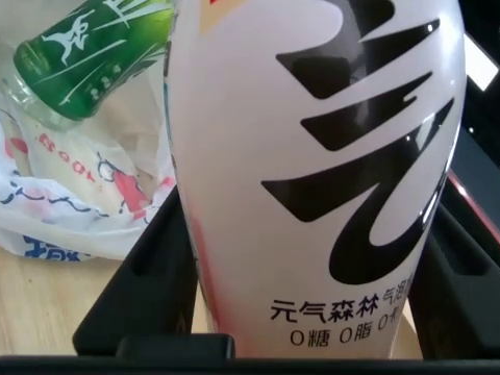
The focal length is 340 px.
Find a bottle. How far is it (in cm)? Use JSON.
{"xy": [317, 83], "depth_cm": 5.4}
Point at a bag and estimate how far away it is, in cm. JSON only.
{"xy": [50, 192], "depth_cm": 17.5}
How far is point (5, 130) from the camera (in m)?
0.235
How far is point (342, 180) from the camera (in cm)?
6.0
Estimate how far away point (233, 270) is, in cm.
7.1
